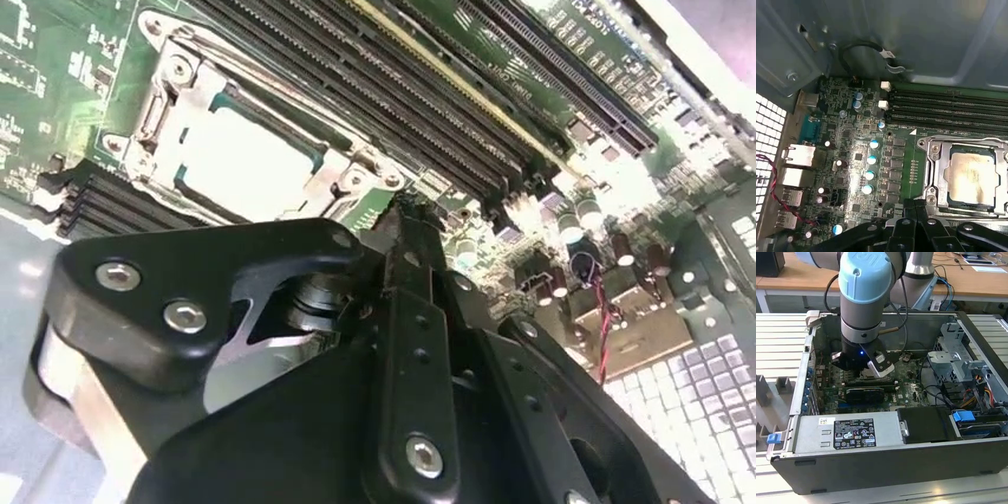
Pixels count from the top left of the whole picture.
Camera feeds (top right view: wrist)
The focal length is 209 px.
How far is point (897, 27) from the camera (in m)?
0.152
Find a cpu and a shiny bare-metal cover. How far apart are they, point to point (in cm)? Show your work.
Cpu: pixel (972, 176), depth ~ 18.5 cm
Shiny bare-metal cover: pixel (936, 173), depth ~ 18.9 cm
Difference in the image plane ~ 3.1 cm
Depth difference = 18.9 - 18.5 = 0.4 cm
Total distance = sqrt(difference in the image plane**2 + depth difference**2) = sqrt(3.1**2 + 0.4**2) = 3.1 cm
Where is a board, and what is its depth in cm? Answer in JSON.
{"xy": [854, 162], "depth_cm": 19.8}
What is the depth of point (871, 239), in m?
0.101
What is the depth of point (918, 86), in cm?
21.7
